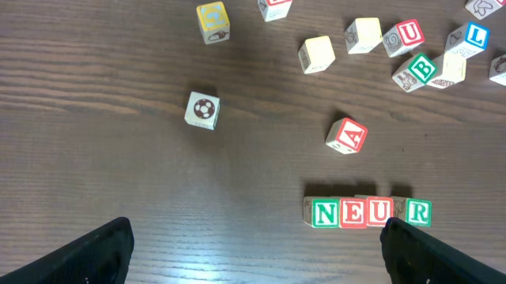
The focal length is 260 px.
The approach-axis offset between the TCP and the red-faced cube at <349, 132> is 185 mm.
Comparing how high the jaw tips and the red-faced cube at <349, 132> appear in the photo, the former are lower.
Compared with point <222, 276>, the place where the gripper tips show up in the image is higher.
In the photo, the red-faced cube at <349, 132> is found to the right of the gripper.
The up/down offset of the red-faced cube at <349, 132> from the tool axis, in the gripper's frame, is 42 mm down.
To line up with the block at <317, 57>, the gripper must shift right.
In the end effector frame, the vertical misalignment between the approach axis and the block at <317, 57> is 31 mm up.
